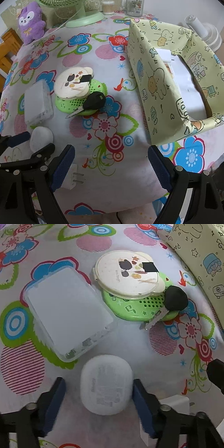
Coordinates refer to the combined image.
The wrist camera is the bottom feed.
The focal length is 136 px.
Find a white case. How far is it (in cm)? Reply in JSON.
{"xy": [106, 385], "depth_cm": 10.7}
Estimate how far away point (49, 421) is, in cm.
7.3
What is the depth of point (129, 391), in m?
0.108
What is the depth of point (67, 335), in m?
0.105
